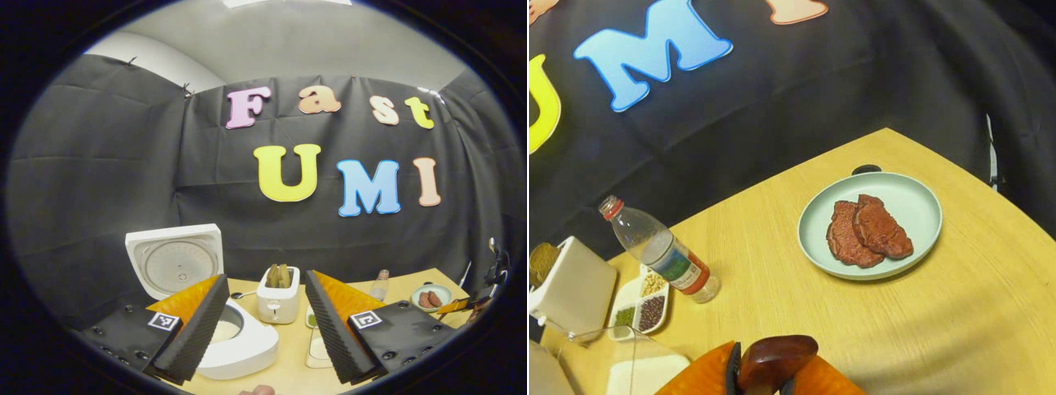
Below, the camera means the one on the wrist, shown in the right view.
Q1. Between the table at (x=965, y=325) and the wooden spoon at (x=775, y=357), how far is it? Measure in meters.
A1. Around 0.231 m.

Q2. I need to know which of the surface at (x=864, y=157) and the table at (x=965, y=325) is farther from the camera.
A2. The surface at (x=864, y=157).

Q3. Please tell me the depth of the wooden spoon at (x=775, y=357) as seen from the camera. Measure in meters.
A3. Around 0.079 m.

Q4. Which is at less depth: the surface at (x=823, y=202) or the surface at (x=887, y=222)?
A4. The surface at (x=887, y=222).

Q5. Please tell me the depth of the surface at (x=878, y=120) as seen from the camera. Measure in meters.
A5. Around 0.698 m.

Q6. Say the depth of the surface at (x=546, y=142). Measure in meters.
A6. Around 0.487 m.

